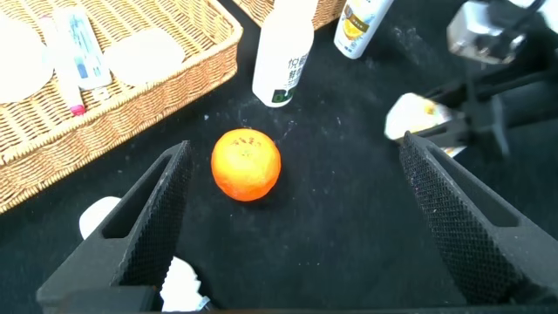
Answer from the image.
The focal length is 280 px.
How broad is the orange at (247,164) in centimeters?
6.9 centimeters

